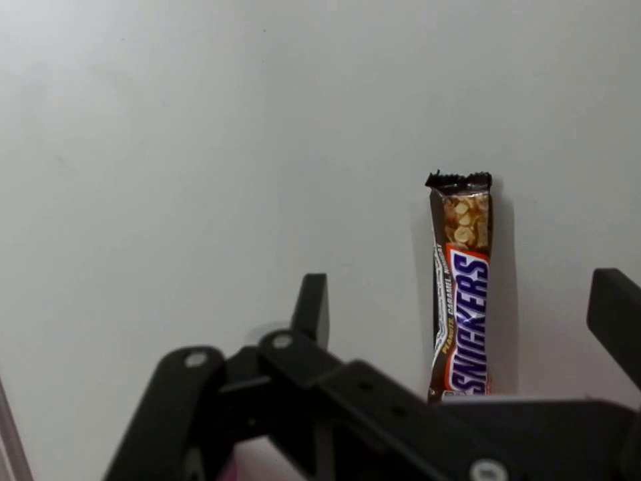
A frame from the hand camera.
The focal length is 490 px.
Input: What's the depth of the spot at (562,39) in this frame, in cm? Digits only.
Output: 23.1
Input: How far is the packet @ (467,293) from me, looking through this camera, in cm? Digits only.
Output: 23.7
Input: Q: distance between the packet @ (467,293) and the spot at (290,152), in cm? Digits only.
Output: 11.6
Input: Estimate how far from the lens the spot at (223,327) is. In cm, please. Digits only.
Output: 28.1
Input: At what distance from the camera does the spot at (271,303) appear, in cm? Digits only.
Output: 27.5
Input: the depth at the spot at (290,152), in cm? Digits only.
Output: 25.6
